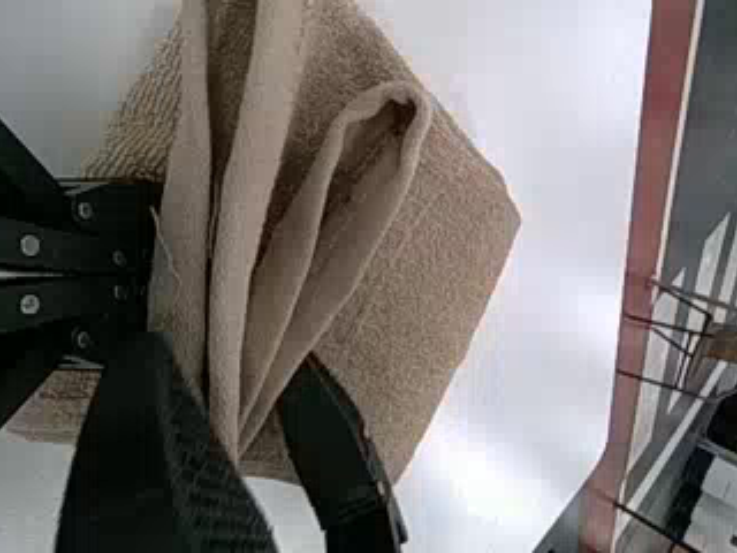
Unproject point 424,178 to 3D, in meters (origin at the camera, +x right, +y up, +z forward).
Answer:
(0.028, 0.047, 0.240)

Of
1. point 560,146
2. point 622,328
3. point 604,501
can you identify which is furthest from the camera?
point 604,501

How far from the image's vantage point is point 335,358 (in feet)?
0.816

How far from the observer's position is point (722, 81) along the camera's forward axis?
2.897 meters

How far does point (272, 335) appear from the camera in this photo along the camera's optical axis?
185 millimetres

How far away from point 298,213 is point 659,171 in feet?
10.027

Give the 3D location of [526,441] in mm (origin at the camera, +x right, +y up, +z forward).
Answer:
(162, -169, 501)

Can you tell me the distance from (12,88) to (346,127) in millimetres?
111

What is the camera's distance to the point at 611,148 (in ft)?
1.357

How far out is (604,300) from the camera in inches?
20.28

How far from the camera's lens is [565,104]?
0.346 m

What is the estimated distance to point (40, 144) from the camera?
0.524ft

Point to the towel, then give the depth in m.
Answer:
(422,312), 0.265 m

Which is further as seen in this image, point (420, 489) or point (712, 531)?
point (712, 531)

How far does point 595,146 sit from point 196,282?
1.157ft

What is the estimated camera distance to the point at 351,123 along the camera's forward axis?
20.9 centimetres

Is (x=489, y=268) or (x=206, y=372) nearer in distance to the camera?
(x=206, y=372)

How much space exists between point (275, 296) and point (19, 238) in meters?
0.090
